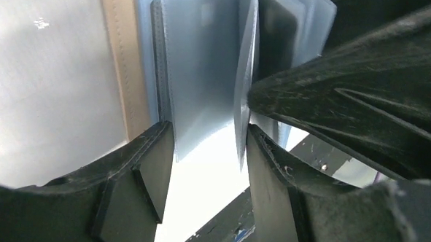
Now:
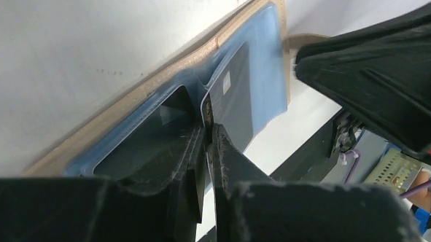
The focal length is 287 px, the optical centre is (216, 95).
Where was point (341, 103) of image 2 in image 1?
moved
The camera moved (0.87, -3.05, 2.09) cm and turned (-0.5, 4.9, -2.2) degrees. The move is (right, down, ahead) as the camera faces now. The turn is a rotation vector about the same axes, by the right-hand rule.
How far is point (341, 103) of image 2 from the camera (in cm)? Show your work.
Same point in image 1: it moved, so can't triangulate
Depth by eye ≈ 16.2 cm
